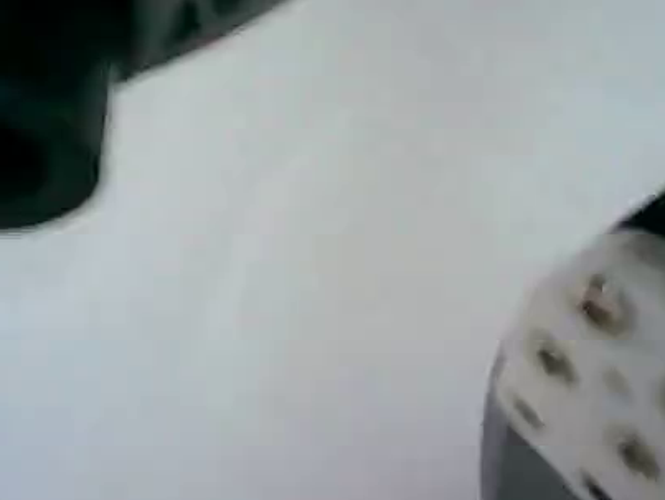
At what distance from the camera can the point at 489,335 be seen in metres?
0.241

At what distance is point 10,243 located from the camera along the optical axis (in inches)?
9.30

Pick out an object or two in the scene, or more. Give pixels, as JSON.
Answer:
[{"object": "bolt", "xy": [603, 306]}]

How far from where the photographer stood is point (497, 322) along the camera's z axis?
240 mm

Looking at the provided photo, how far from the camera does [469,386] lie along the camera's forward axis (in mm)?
245
